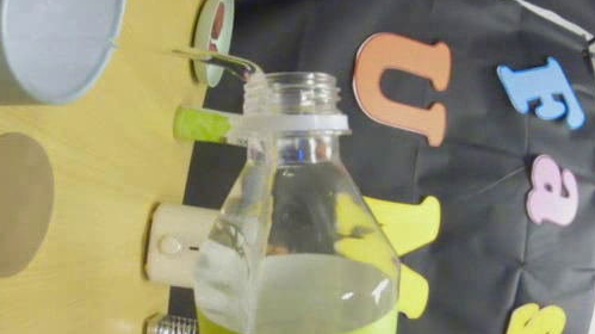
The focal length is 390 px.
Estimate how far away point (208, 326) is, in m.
0.10
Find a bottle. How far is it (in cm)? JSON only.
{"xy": [298, 270], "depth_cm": 9.5}
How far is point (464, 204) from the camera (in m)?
0.94
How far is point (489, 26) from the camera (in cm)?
102.6
